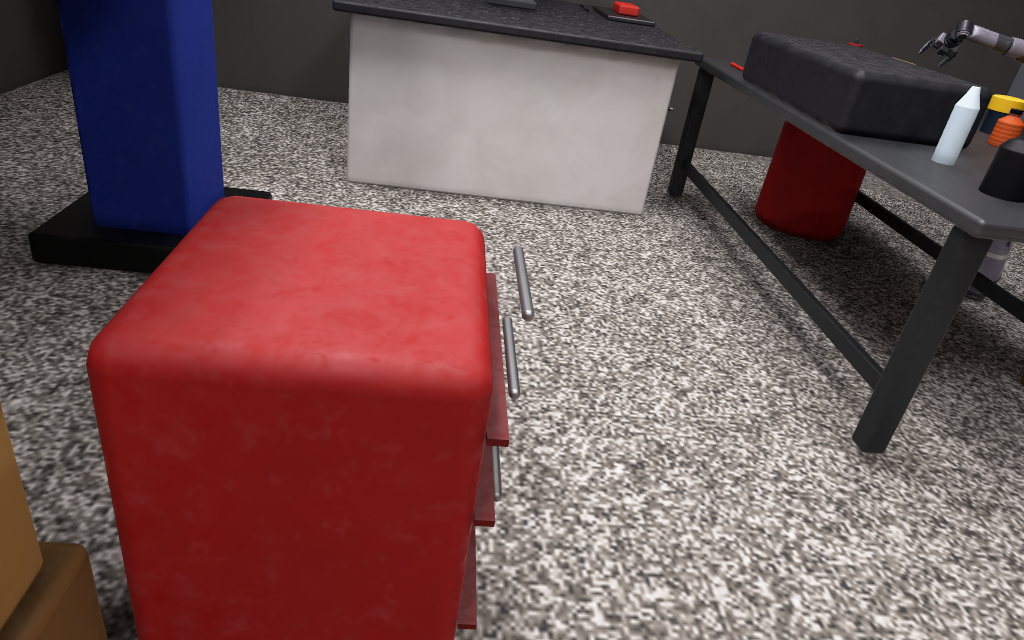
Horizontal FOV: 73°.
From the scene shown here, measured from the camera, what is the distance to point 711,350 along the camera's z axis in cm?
269.9

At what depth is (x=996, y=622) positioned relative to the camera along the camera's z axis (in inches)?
67.21

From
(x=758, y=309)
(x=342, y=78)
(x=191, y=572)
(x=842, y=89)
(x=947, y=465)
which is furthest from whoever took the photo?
(x=342, y=78)

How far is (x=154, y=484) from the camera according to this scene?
0.909 m

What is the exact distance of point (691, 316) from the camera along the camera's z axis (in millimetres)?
2931

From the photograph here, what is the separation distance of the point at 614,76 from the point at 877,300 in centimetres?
170.2

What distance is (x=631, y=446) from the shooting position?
2109 millimetres

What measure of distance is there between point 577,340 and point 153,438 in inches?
74.15

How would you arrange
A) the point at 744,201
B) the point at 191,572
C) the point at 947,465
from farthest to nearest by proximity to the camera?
1. the point at 744,201
2. the point at 947,465
3. the point at 191,572

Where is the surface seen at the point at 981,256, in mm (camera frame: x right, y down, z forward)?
(1235, -167, 1830)

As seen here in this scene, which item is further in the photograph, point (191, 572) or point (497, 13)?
point (497, 13)

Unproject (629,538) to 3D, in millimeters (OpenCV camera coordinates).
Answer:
(301, 559, 1779)

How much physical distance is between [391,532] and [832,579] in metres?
1.299

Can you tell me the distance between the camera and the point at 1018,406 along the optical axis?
8.710 ft

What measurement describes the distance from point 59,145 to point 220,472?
3.548 meters

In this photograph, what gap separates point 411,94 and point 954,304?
261.5 centimetres

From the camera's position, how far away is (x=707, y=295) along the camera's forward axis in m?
3.137

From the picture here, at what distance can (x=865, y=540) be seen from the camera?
1.895 meters

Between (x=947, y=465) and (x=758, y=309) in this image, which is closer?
(x=947, y=465)

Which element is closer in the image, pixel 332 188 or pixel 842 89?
pixel 842 89

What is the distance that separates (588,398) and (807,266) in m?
1.927

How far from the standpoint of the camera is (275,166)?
12.510ft

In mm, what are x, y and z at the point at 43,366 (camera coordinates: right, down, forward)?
(-1379, 137, 2048)
